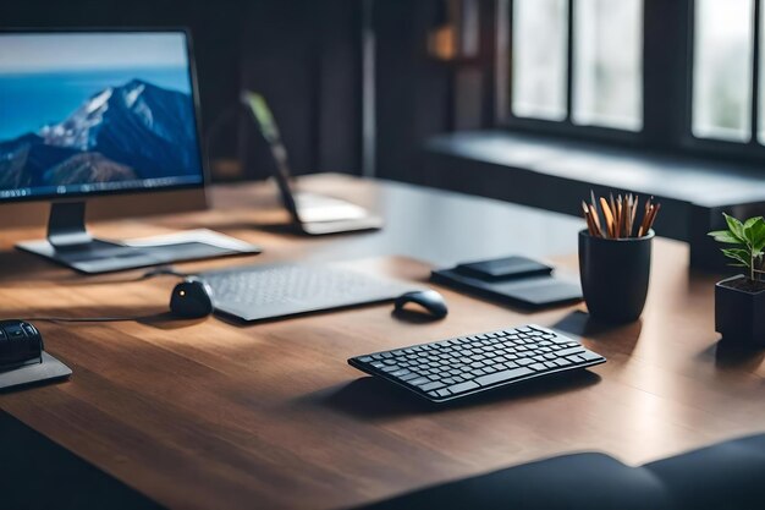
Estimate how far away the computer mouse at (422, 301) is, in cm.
202.0
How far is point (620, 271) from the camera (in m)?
1.964
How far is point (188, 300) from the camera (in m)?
2.037
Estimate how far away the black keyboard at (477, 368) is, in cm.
168.2
